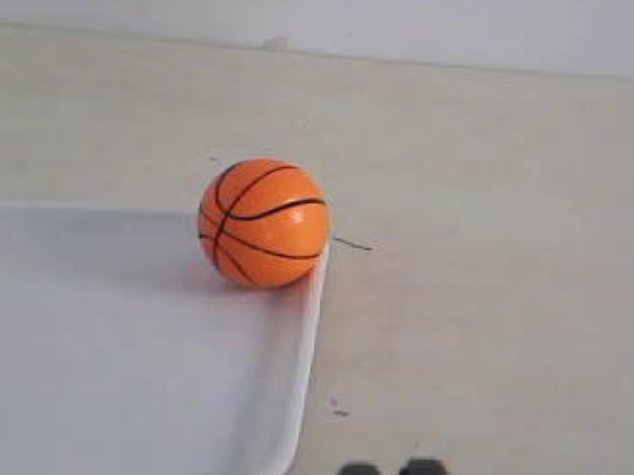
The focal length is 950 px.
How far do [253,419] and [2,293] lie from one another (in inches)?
5.85

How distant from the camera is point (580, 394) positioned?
384 mm

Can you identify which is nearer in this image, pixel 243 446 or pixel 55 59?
pixel 243 446

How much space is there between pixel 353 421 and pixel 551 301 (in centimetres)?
12.1

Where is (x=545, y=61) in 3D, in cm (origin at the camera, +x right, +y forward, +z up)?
(15.7, 65.1, 12.1)

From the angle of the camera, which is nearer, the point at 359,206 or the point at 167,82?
the point at 359,206

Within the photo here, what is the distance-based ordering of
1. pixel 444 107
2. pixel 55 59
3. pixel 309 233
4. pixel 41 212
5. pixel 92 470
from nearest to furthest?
pixel 92 470, pixel 309 233, pixel 41 212, pixel 444 107, pixel 55 59

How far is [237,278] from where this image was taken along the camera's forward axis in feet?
1.420

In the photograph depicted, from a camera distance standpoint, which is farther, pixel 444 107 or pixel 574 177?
pixel 444 107

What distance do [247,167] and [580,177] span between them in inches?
8.07

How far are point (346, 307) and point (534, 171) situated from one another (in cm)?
16.5

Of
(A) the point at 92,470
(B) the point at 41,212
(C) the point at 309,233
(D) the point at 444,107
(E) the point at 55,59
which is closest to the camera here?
(A) the point at 92,470

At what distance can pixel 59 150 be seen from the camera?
1.894ft

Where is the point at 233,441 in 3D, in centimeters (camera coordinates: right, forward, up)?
(-3.2, 37.2, -7.9)

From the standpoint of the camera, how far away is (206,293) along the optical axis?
0.452 m

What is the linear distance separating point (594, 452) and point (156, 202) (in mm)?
274

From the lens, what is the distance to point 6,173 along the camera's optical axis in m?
0.557

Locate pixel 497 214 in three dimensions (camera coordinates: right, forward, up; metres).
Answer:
(0.096, 0.502, 0.012)

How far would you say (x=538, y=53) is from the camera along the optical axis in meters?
0.650

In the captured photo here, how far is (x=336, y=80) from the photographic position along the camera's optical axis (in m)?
0.654

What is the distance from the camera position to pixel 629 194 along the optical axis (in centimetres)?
51.5

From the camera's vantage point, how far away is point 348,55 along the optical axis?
0.688 m

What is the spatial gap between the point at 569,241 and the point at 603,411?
125 mm
